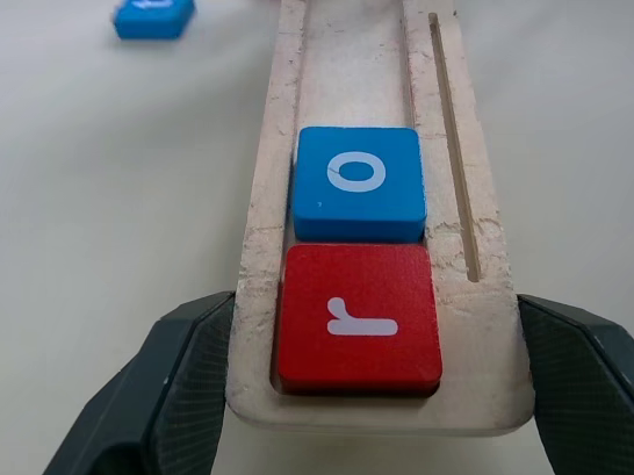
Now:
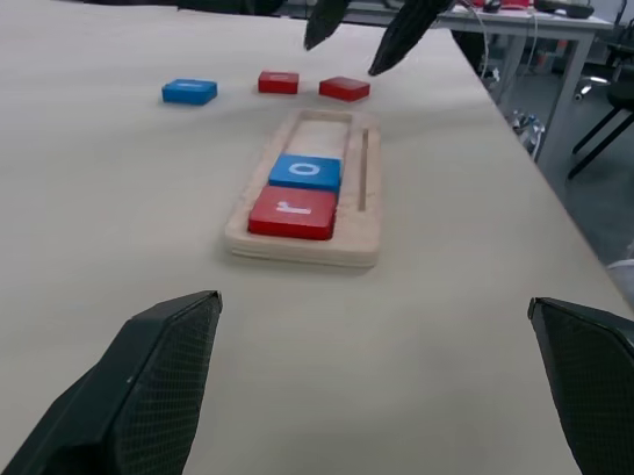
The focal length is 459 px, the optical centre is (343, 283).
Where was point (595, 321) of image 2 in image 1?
on the gripper
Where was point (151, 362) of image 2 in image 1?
on the gripper
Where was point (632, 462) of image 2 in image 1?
on the gripper
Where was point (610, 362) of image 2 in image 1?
on the gripper
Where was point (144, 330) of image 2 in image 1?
on the gripper
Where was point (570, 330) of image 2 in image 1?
on the gripper
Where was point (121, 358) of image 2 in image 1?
on the gripper
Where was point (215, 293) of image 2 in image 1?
on the gripper
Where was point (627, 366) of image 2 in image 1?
on the gripper
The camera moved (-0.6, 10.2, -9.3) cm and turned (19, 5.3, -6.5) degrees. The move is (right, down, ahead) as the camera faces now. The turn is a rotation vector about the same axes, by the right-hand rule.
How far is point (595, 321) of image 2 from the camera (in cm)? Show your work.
Same point in image 1: it moves with the camera, so can't triangulate
Depth: about 7.9 cm
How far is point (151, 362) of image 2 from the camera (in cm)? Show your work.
Same point in image 1: it moves with the camera, so can't triangulate
Depth: about 6.7 cm
